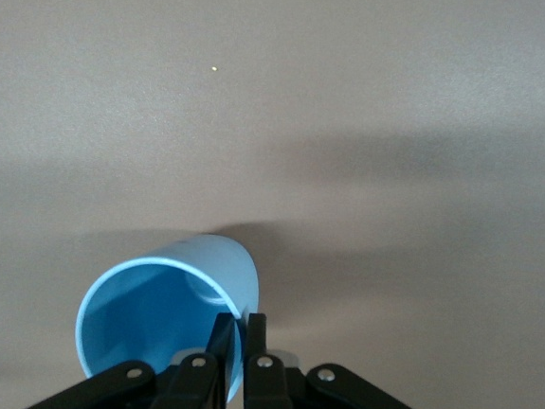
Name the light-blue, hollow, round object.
It is a plain light-blue cup.
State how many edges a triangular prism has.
Nine edges
what is distance of pixel [521, 121] to the camera
Measure in millimetres.
242 mm
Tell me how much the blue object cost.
The photo can't show what the blue object cost, so I can't tell.
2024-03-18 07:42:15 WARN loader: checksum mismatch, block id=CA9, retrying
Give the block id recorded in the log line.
CA9
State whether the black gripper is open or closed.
Almost fully closed
What's the distance from my viewpoint to the small light-blue cup seen at [171, 317], in millimetres?
217 mm
What distance separates pixel [146, 167] from the camera, in millimetres?
247 mm
In the actual world, pixel [431, 122] is how far from the small light-blue cup seen at [171, 317], in millimetres?
206 mm
